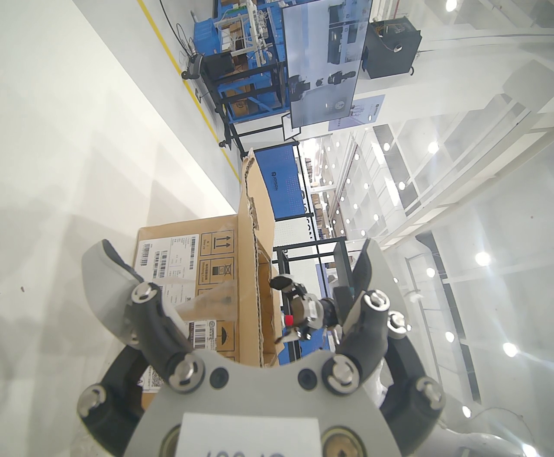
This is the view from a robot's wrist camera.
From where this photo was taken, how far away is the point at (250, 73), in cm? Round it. 232cm
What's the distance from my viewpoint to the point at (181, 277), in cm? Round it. 26cm
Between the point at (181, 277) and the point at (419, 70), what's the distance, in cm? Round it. 440cm
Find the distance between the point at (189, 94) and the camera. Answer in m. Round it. 2.07m
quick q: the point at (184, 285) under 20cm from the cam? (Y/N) N
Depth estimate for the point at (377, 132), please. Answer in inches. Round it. 181in
